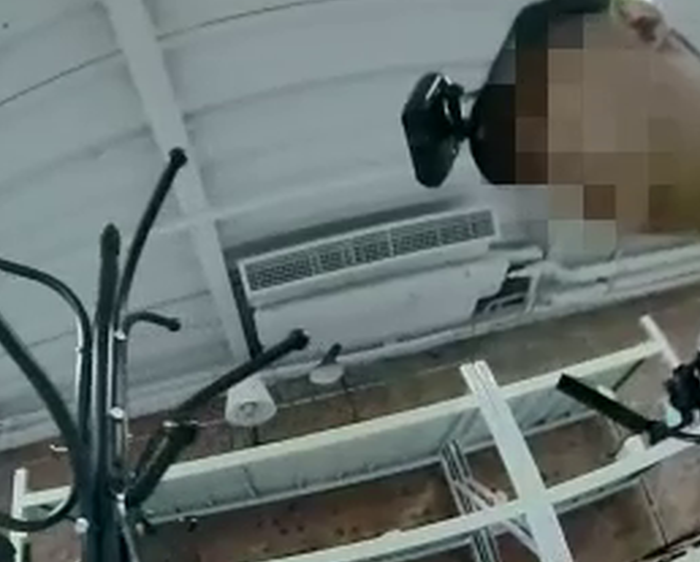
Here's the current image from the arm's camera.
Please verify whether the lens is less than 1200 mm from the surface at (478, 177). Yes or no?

No.

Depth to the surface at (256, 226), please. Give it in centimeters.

About 202.0 cm.

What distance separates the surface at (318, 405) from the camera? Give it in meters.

About 2.235 m.

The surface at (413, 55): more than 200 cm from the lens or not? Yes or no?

No.

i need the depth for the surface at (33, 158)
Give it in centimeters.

About 131.9 cm.

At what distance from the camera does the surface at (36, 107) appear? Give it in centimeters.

About 122.1 cm.

